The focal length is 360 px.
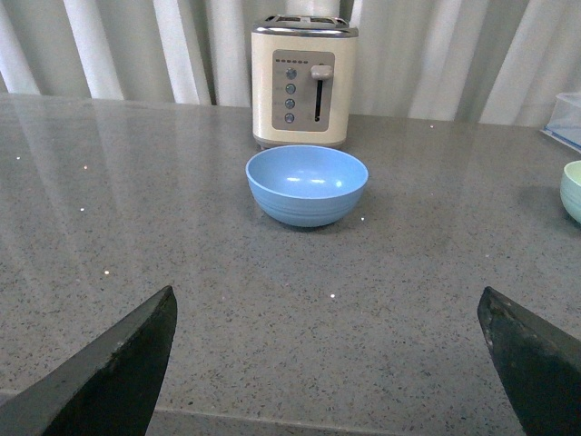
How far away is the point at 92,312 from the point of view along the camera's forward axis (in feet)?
0.940

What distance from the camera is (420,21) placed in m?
0.677

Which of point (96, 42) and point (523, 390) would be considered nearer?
point (523, 390)

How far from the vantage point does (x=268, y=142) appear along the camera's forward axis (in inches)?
22.33

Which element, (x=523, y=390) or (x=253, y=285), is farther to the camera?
(x=253, y=285)

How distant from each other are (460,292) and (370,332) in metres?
0.103

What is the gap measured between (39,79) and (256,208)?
0.705 metres

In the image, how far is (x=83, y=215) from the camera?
0.407 m

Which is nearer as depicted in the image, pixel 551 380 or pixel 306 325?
pixel 551 380

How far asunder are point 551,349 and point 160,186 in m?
0.464

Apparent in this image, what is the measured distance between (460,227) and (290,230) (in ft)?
0.647

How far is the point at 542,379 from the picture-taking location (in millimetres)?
78

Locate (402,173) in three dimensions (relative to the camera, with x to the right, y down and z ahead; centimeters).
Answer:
(16.7, -7.5, 53.9)

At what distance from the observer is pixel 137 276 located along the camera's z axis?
325 millimetres

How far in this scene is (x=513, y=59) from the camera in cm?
69.4

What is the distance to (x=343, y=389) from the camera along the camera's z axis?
240 millimetres

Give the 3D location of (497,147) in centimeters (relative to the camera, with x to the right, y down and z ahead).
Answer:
(37.5, -13.7, 65.2)

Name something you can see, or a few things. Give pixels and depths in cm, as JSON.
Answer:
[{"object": "blue bowl", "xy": [307, 183], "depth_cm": 46.8}]
